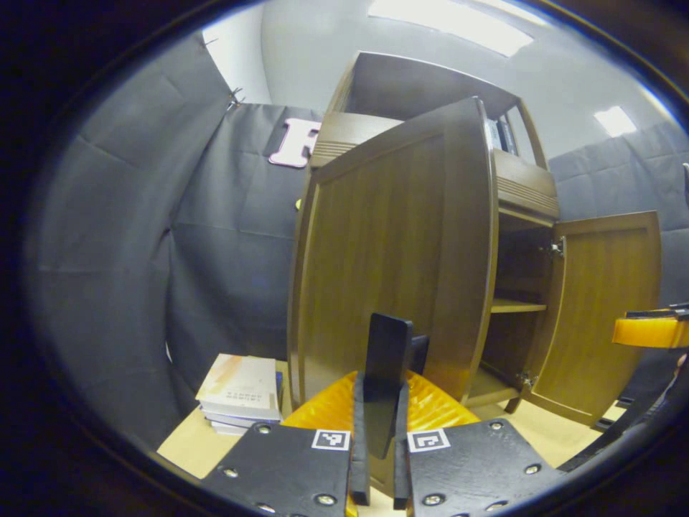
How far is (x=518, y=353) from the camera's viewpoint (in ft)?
1.452

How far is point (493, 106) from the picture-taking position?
20.06 inches

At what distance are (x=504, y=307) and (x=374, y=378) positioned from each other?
43.9 cm

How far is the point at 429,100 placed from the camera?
60.9 centimetres

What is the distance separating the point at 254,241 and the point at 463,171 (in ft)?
2.773

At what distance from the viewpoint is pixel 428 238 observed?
13.0 cm

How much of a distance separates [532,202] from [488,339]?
519 mm

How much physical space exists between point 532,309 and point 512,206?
0.882 feet

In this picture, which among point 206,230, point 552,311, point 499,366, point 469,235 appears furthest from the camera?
point 206,230

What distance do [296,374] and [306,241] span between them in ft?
0.764

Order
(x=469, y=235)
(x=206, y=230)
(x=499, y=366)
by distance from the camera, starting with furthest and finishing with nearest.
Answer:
(x=206, y=230), (x=499, y=366), (x=469, y=235)

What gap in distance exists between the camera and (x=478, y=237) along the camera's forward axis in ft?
0.328

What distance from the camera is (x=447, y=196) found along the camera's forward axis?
11.9 centimetres

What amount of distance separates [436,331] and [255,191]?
3.138 ft

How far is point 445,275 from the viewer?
0.115 meters

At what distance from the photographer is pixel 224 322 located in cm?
76.0

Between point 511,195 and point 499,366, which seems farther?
point 499,366

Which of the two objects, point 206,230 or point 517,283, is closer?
point 517,283

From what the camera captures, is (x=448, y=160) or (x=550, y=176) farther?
(x=550, y=176)

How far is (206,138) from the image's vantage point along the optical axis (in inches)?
31.47

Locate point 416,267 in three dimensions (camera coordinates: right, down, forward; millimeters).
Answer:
(44, 6, 135)

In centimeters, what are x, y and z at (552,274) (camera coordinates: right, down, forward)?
(48.8, 4.3, 37.8)

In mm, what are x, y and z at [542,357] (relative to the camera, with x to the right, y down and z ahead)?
(466, 278, 348)
